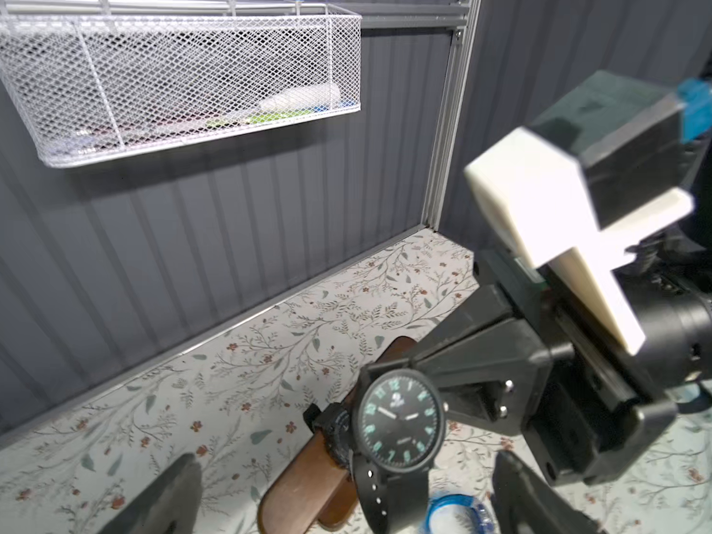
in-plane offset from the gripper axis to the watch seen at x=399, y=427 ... 2.4 cm to the right, then 2.1 cm down.
